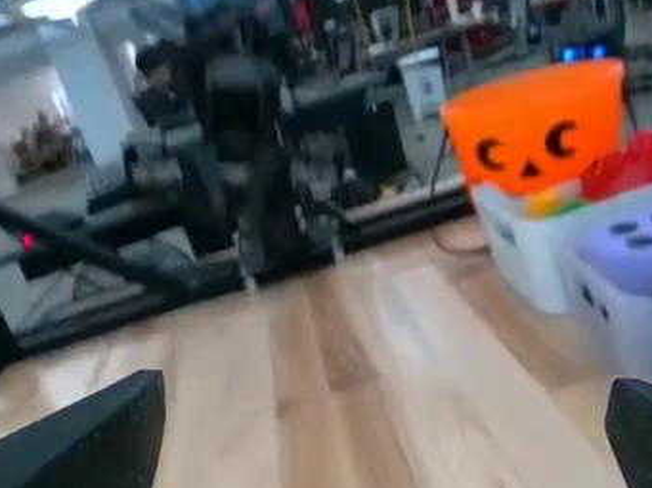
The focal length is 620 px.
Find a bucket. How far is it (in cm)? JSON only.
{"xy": [532, 125], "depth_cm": 56.4}
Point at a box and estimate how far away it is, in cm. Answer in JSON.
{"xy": [528, 242], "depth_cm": 45.2}
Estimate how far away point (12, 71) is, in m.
3.858
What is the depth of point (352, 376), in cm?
48.1
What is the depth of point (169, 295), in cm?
73.3
